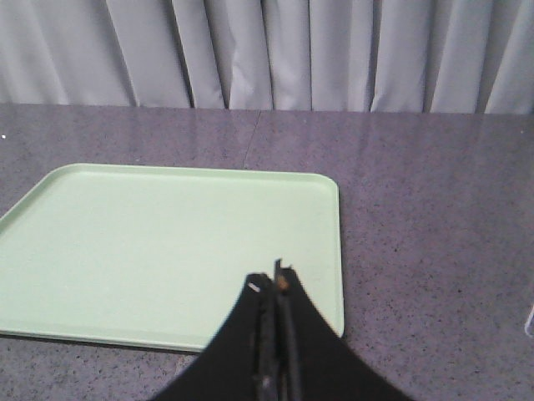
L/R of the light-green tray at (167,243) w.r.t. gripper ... left
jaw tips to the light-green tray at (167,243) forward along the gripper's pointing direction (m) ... 0.287
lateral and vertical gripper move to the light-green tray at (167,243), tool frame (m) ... 0.107 left, 0.132 down
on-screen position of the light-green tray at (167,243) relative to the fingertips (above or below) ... above
